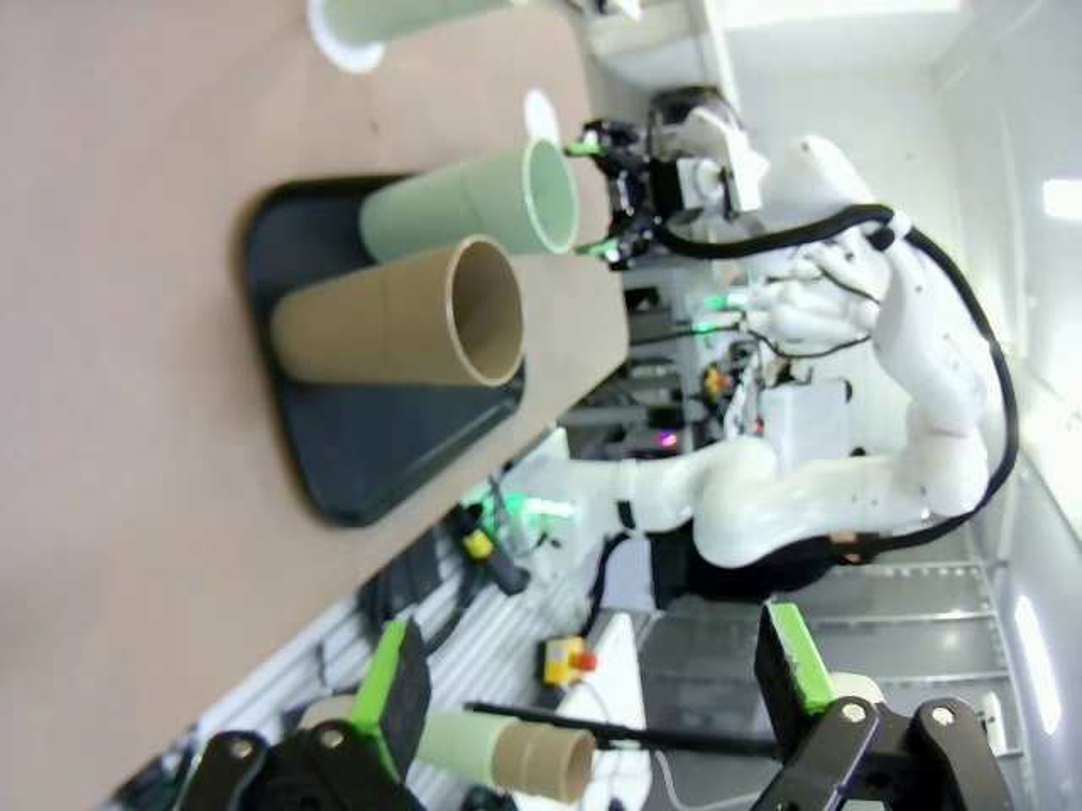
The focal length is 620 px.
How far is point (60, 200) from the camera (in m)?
0.247
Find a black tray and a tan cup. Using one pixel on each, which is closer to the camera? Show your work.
Black tray: at (369, 443), depth: about 48.0 cm
Tan cup: at (433, 316), depth: about 31.4 cm
Depths: 31.4 < 48.0
Closer to the camera: tan cup
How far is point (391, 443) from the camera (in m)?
0.504
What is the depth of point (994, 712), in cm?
46.8
